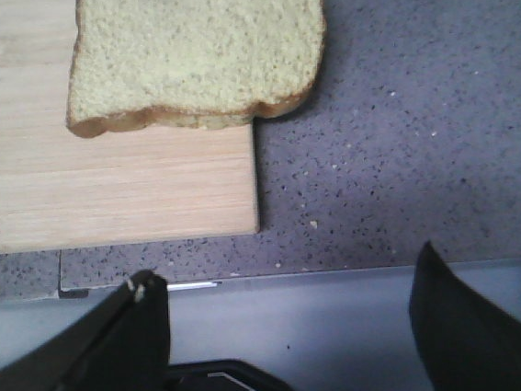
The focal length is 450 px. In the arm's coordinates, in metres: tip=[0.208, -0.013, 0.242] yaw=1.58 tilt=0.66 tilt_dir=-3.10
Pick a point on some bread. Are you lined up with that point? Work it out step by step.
Bread: pixel (213, 47)
Going straight down, the gripper lands at: (295, 307)
Gap right in the image ≈ -0.041 m
Gap up in the image ≈ 0.138 m
Image right, in the arm's axes = (cos(yaw), sin(yaw)) = (cos(1.58), sin(1.58)) = (-0.009, 1.000)
Image up, in the arm's axes = (-sin(yaw), cos(yaw)) = (-1.000, -0.009)
Move = gap right × image right + gap up × image up = -0.041 × (-0.009, 1.000) + 0.138 × (-1.000, -0.009) = (-0.138, -0.042) m
New position = tip + move = (0.208, -0.013) + (-0.138, -0.042) = (0.070, -0.055) m
Distance to move = √((-0.138)² + (-0.042)²) = 0.144 m
Lined up (within 0.02 m)? 0.144 ≥ 0.02, so no
